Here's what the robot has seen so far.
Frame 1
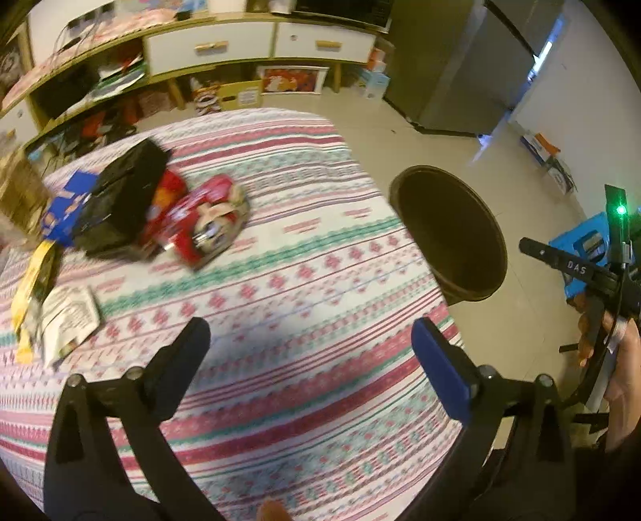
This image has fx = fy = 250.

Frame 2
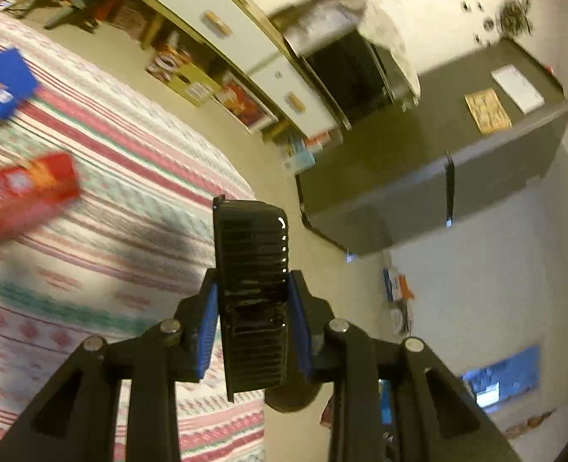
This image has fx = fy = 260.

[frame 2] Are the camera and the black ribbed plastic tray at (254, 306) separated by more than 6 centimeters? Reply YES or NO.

YES

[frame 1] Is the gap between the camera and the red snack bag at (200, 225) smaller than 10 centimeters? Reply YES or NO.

NO

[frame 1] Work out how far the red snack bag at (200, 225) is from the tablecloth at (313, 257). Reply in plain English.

The vector from the red snack bag at (200, 225) to the tablecloth at (313, 257) has a length of 10.8 centimeters.

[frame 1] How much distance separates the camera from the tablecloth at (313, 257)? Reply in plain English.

The picture puts the tablecloth at (313, 257) at a depth of 23.6 centimeters.

